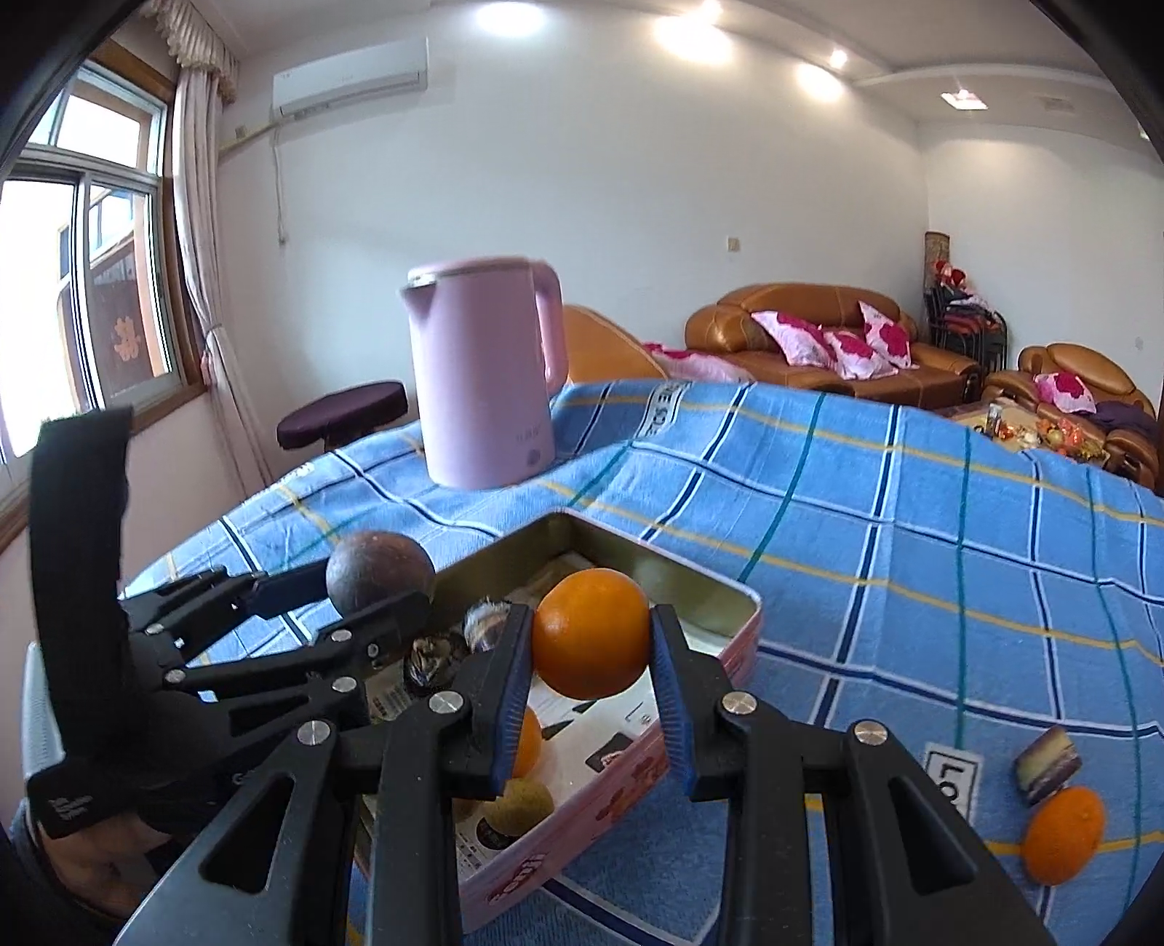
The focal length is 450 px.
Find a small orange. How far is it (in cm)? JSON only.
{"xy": [591, 625], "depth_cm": 10.9}
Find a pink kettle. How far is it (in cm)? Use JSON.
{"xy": [491, 366], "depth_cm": 37.8}
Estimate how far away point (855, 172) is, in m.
2.269
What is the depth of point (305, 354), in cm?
180.6
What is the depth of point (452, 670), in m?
0.202
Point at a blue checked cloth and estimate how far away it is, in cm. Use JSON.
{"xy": [964, 592], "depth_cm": 21.8}
